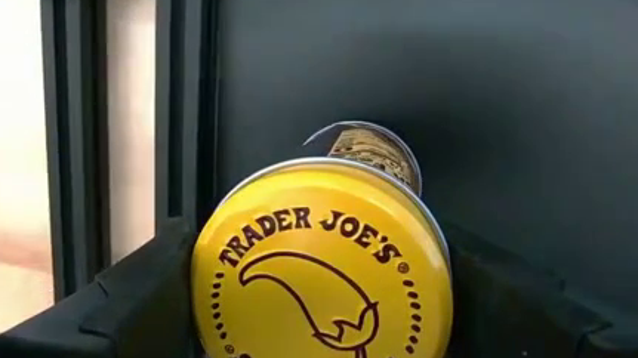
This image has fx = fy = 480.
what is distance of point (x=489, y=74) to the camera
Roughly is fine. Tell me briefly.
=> Estimated at 19 cm.
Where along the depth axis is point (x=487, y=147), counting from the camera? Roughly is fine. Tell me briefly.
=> Looks like 19 cm.
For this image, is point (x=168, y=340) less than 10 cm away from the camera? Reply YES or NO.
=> YES
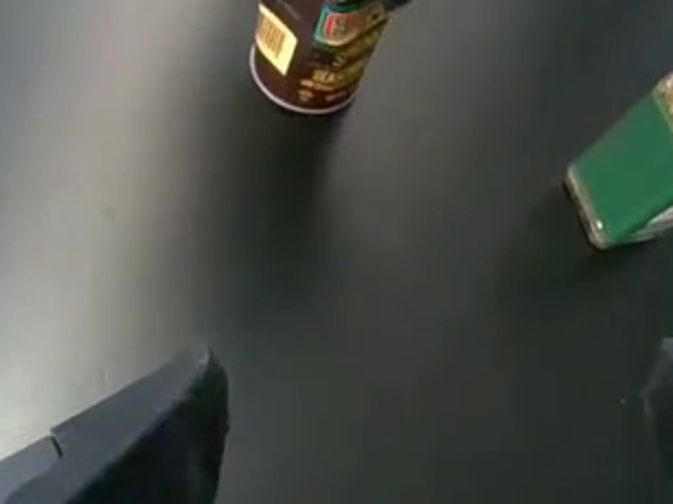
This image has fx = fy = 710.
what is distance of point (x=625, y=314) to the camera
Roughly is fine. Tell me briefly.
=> Estimated at 31 cm.
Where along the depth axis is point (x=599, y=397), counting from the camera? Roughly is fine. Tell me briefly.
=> Looks like 29 cm.
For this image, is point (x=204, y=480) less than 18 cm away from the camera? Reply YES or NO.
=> YES
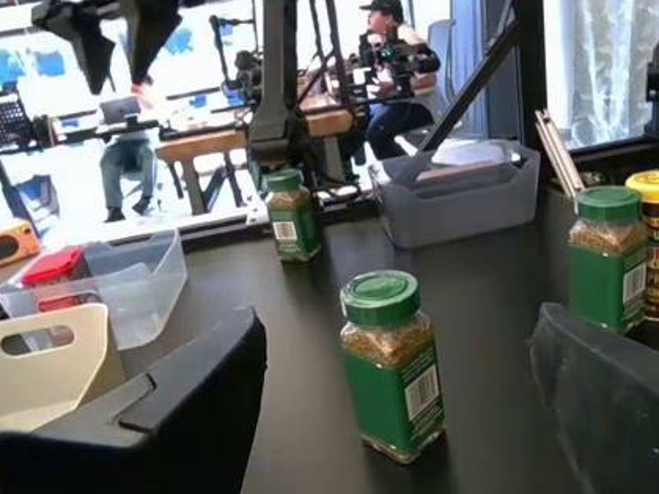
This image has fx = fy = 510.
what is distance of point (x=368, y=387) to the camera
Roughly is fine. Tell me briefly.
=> Estimated at 30 cm.
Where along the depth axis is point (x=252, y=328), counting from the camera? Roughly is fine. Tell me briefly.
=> Looks like 9 cm.
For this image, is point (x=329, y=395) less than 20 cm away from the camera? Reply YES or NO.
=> NO
